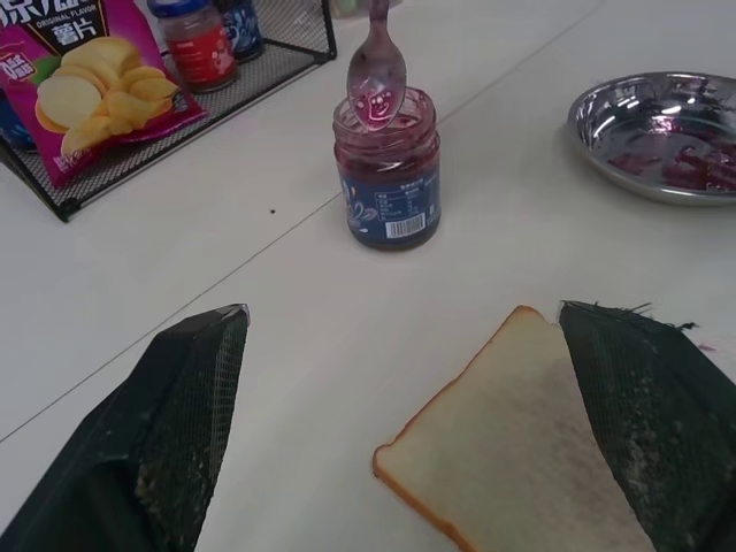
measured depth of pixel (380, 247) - 27.3 centimeters
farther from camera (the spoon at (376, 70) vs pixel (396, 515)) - the spoon at (376, 70)
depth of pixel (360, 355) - 23.1 centimeters
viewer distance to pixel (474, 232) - 27.9 centimeters
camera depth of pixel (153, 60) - 35.4 centimeters
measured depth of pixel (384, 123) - 22.2 centimeters
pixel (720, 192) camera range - 24.8 centimeters
